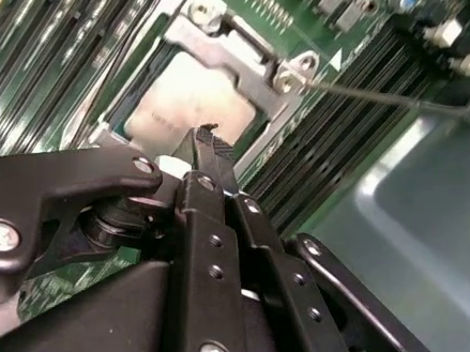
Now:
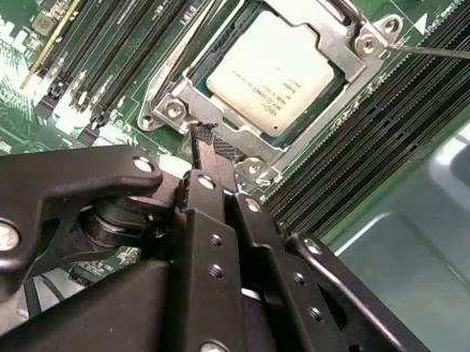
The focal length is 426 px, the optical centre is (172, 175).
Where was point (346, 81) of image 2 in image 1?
[268, 119]
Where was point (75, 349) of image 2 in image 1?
on the gripper
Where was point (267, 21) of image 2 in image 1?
[183, 63]
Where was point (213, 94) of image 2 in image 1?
[133, 138]
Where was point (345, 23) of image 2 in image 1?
[262, 61]
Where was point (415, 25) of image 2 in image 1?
[331, 61]
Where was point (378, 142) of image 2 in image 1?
[304, 176]
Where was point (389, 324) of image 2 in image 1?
on the gripper
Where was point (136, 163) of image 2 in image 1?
on the gripper
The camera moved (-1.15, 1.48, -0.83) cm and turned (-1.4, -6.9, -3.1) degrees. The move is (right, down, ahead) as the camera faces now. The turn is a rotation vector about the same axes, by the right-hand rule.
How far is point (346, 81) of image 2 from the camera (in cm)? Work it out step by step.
Same point in image 1: (268, 119)
Lens distortion: small
With the camera's turn undone = (268, 119) rotated by (1.4, 6.9, 3.1) degrees = (327, 113)
Parallax in y = 113 − 81 = 32 px
Pixels from centre = 113 − 175 = -62 px
Depth = (focal length × move down − pixels from centre × move ahead) ÷ parallax = (426 × 1.48 − (-62) × (-0.83)) ÷ 32 = (630.48 − 51.46) ÷ 32 = 579.02 ÷ 32 = 18.1 cm
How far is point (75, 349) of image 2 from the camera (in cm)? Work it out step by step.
Same point in image 1: it moves with the camera, so can't triangulate
Estimated depth ≈ 6.3 cm
